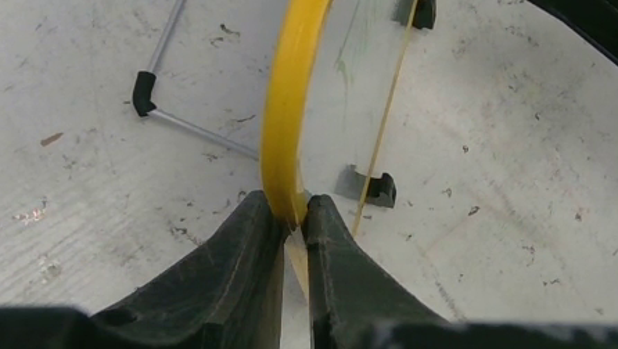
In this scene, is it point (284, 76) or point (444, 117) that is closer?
point (284, 76)

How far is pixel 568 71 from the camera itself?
1.598ft

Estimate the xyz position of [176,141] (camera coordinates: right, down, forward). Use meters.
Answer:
(-0.078, -0.020, 0.354)

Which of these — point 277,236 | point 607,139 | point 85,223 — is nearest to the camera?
point 277,236

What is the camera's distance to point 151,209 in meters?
0.341

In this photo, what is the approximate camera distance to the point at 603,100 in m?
0.495

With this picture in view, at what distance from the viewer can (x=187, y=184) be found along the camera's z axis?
35.1 cm

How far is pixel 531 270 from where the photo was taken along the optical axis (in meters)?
0.430

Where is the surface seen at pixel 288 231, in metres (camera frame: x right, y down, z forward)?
(-0.004, 0.012, 0.128)

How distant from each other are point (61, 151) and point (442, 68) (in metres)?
0.267

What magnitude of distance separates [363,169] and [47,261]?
19.2cm

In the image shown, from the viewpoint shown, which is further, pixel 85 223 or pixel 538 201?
pixel 538 201

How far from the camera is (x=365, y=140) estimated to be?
1.268ft

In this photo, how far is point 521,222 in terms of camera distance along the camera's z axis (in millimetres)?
436

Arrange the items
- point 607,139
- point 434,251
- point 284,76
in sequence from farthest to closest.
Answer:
point 607,139
point 434,251
point 284,76

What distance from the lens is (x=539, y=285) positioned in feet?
1.410

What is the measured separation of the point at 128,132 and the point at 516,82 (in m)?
0.294

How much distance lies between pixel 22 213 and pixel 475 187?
29.1cm

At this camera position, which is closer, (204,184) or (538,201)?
(204,184)

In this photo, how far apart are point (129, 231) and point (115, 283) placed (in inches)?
1.11

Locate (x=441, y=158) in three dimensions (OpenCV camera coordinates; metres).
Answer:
(0.093, -0.012, 0.422)

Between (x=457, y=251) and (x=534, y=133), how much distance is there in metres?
0.120

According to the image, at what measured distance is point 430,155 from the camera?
1.374 feet
